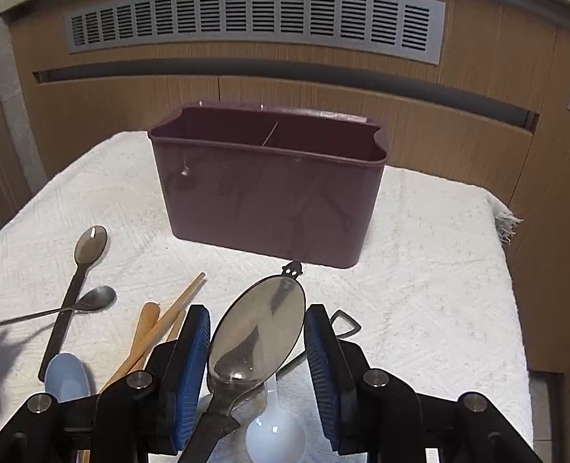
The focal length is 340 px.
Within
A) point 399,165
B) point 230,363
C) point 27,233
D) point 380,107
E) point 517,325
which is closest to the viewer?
point 230,363

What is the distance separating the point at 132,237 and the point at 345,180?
211 millimetres

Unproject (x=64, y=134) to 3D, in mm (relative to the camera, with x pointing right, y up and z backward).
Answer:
(-457, 204, -585)

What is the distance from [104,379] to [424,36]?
0.463 m

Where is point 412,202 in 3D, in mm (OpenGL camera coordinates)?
(149, 32, -377)

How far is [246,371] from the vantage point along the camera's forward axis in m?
0.124

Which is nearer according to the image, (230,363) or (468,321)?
(230,363)

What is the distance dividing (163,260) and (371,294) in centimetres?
18.2

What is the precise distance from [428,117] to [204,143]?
29.7 cm

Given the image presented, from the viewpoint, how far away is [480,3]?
282 mm

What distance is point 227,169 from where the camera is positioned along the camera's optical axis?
10.04 inches

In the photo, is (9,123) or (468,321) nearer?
(468,321)

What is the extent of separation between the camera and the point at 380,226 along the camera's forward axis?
34.0 cm

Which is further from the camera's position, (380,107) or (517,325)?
(380,107)

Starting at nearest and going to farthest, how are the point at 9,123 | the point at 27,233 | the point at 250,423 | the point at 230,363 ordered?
the point at 230,363
the point at 250,423
the point at 27,233
the point at 9,123

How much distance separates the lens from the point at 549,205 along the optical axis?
0.396 m

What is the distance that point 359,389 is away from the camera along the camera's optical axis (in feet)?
0.251

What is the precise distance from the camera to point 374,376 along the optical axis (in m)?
0.080

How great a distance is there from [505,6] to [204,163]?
388 millimetres

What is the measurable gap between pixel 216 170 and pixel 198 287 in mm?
96

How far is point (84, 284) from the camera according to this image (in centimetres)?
26.2

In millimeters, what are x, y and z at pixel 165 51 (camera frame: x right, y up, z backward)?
(-170, 266, -429)

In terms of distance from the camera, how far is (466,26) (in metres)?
0.306
